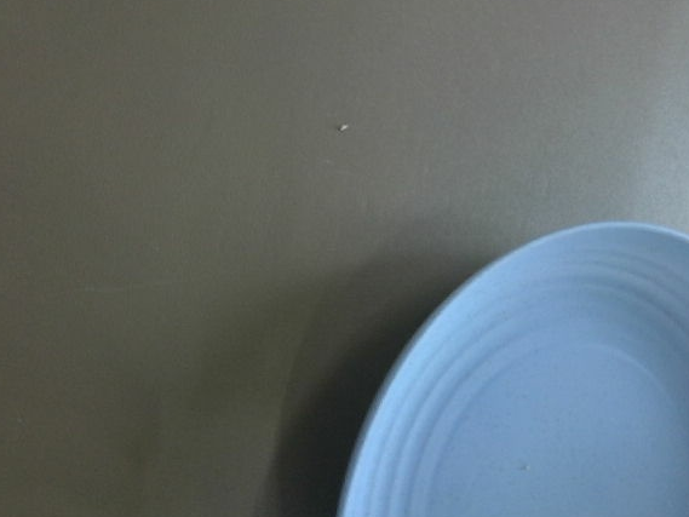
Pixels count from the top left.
Figure out whether the spot at (27, 289) or the spot at (304, 451) is nearer the camera.
the spot at (27, 289)
depth from camera for the spot at (74, 111)
Roughly is fine.
168 mm
is the spot at (489, 398) more distant from the lens than the spot at (32, 331)
True or false?
true
What's the distance from my viewpoint to the spot at (143, 365)? Roughly is fine.
170 mm
What is the depth value of the spot at (254, 137)? Roughly is fine.
187 mm
